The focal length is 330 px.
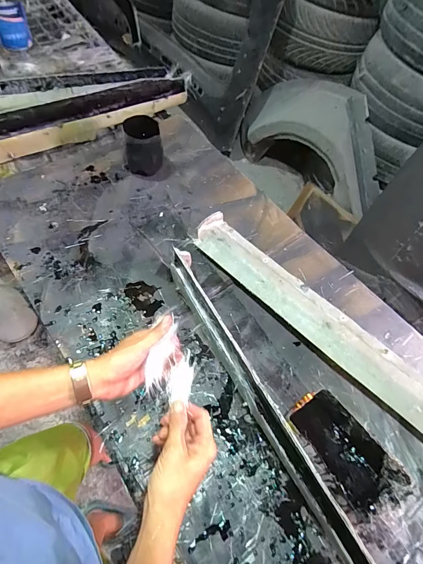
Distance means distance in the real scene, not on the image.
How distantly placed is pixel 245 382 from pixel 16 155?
83.6cm

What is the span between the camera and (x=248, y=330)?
733 mm

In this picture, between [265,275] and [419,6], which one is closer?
[265,275]

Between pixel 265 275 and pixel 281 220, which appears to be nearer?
pixel 265 275

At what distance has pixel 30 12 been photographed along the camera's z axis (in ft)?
4.25

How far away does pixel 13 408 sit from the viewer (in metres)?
0.38

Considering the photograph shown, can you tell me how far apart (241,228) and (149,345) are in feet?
1.66

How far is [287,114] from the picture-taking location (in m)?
1.64

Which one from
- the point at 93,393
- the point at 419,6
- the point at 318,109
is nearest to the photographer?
the point at 93,393

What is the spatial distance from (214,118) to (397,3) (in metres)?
0.92

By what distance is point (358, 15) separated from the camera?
1.48 meters

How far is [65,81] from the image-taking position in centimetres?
99.8

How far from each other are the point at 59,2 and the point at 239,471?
5.598 ft

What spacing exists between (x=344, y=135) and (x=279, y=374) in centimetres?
130.0

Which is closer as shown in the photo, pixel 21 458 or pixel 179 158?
pixel 21 458

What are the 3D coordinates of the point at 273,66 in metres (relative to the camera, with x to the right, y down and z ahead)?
(0.318, -1.107, 1.717)

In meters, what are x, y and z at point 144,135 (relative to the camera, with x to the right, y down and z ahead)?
(-0.167, -0.365, 0.835)

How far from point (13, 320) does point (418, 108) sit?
1788 millimetres

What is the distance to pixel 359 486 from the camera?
1.824 feet

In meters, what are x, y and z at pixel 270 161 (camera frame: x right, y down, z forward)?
(0.366, -0.749, 2.079)

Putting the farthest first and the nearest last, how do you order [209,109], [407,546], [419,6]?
[209,109]
[419,6]
[407,546]

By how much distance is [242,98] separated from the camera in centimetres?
173.8

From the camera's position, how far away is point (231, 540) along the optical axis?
0.53m
